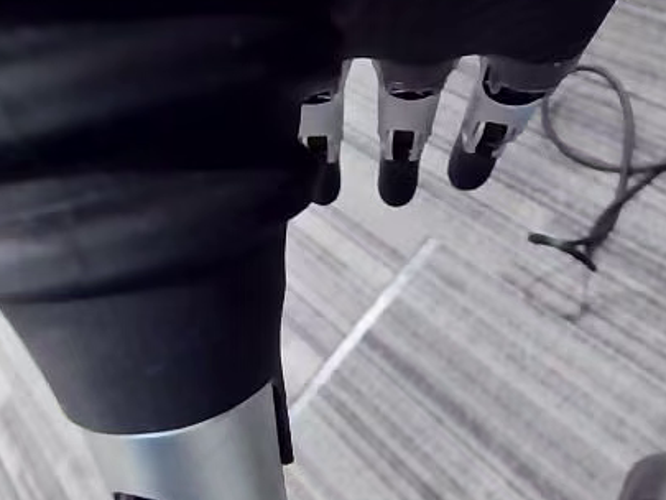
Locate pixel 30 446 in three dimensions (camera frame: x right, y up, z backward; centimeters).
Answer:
(-42.7, -27.7, -66.4)

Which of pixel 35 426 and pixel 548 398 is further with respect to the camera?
pixel 35 426

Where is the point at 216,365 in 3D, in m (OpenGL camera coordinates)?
(-0.015, -0.015, -0.061)

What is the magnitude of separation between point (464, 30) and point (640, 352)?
410 mm

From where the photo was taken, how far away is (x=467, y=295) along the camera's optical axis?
477 mm

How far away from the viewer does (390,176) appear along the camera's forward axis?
0.608ft

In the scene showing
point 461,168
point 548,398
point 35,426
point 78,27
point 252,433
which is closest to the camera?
point 78,27

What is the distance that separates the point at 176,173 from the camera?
0.054 metres

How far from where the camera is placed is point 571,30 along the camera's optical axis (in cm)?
9.1

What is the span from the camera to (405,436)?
45.0cm

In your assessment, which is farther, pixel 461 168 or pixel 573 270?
pixel 573 270

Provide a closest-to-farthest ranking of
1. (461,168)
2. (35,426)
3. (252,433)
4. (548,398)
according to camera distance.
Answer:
(252,433)
(461,168)
(548,398)
(35,426)

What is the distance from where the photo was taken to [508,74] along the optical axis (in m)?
0.113

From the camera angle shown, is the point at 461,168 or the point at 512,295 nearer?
the point at 461,168

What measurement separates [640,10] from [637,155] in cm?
15.1

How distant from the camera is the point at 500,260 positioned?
478 millimetres

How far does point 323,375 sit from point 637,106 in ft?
1.266

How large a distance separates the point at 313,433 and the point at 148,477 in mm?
455

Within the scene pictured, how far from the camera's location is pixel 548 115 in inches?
20.16

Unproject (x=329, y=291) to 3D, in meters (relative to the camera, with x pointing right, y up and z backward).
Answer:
(-0.004, -0.046, -0.543)

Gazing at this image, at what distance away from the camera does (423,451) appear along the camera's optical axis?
17.26 inches

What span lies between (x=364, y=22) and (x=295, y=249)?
1.697 ft

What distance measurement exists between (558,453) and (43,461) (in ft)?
2.105
